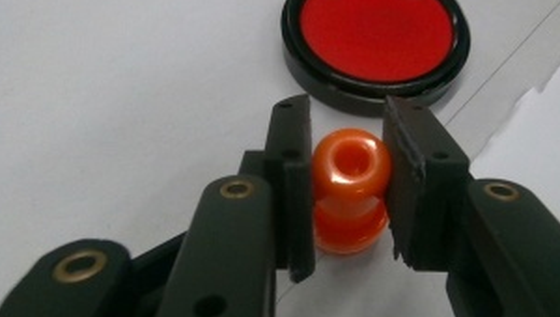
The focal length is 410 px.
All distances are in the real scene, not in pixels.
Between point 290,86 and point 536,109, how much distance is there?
9.0 centimetres

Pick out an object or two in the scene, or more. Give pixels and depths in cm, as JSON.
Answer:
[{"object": "black case", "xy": [376, 25], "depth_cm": 14.4}, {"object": "small orange stamp", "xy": [350, 191], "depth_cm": 9.4}]

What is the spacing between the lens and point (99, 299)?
54 millimetres

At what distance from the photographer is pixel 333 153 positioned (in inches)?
3.83

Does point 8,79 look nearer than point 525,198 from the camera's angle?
No

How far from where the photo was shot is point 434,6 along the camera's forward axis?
0.483ft

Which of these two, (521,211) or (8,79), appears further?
(8,79)

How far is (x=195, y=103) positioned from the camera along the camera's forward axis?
14.4cm

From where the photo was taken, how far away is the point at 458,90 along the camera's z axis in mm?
144

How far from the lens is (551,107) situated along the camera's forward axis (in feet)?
0.46

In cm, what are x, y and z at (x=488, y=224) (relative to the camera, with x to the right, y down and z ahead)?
(3.5, 1.1, 6.4)

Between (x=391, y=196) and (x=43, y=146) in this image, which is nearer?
(x=391, y=196)

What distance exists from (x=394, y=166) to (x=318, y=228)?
2.5cm

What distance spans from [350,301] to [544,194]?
2.88 inches

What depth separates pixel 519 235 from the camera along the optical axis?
0.198ft

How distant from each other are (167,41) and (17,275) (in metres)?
0.09

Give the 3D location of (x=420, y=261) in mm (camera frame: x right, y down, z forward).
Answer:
(30, 22, 84)

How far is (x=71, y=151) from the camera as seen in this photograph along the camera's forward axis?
13.5 centimetres
